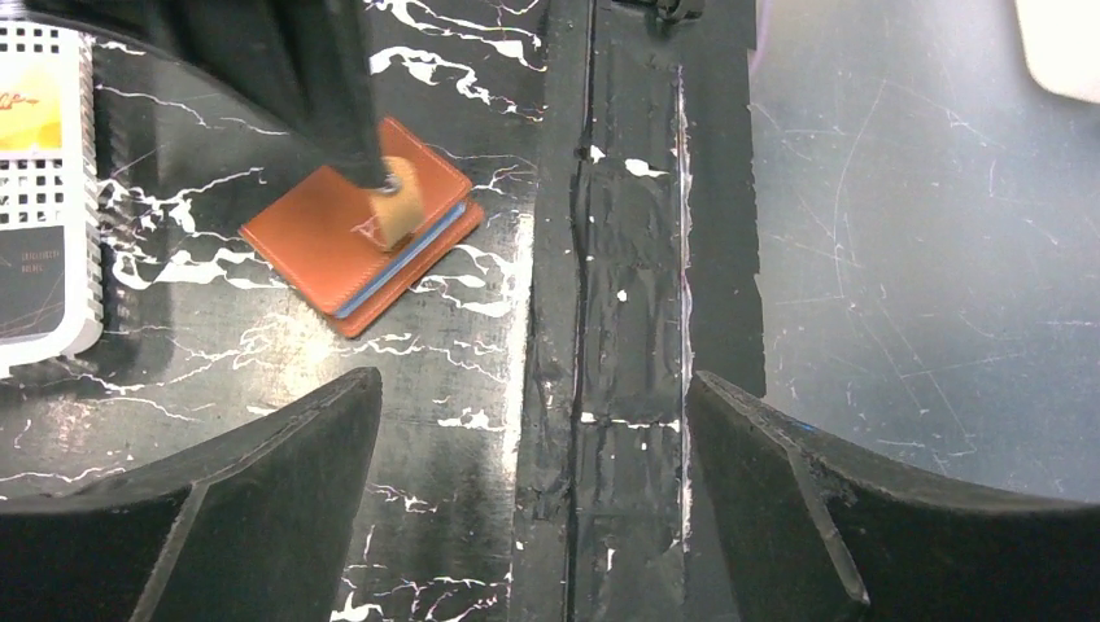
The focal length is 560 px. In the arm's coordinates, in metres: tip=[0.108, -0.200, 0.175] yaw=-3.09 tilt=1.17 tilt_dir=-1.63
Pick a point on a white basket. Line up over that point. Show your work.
White basket: at (47, 175)
Going straight down, the gripper lands at: (461, 430)
Offset right in the image ≈ -0.214 m
Offset up in the image ≈ 0.121 m
Image right, in the arm's axes = (cos(yaw), sin(yaw)) = (cos(-3.09), sin(-3.09)) = (-0.999, -0.052)
Image up, in the arm's axes = (-sin(yaw), cos(yaw)) = (0.052, -0.999)
Move = offset right × image right + offset up × image up = -0.214 × (-0.999, -0.052) + 0.121 × (0.052, -0.999) = (0.220, -0.110) m
New position = tip + move = (0.108, -0.200) + (0.220, -0.110) = (0.328, -0.310) m
Distance to move = √(0.220² + (-0.110)²) = 0.246 m
Lined up to begin with (within 0.02 m)? 0.246 ≥ 0.02, so no
